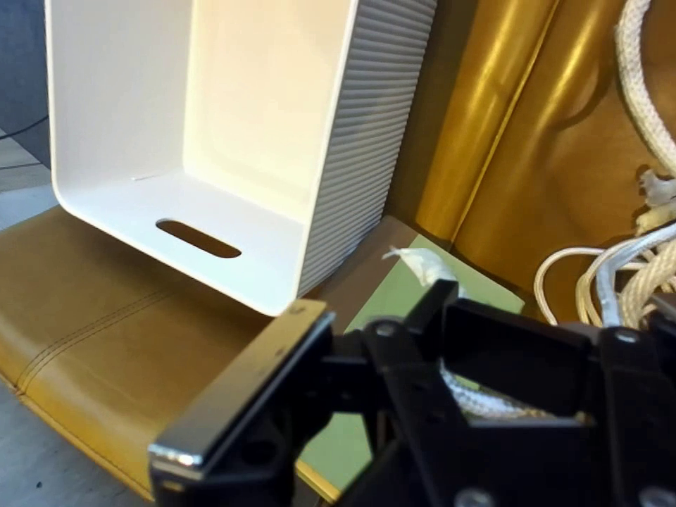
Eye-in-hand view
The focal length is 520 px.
Q1. distance from camera to the surface at <481, 150> (millimeters)? Number only.
A1. 445

Q2. Looking at this photo, what's the depth of the surface at <294, 251> (millimeters)? Number only.
A2. 491

Q3. What distance is the surface at <451, 182> from the camera at (millimeters)? Number only.
A3. 466

Q4. How do the surface at <534, 457> and the surface at <12, 258> compare, which is closer to the camera?
A4. surface at <534, 457>

Q5. Depth reading at the surface at <213, 113> (millimeters)? Number only.
A5. 593

Q6. what is distance of the surface at <30, 441> to the camera
In millimeters, please. Number only.
A6. 543

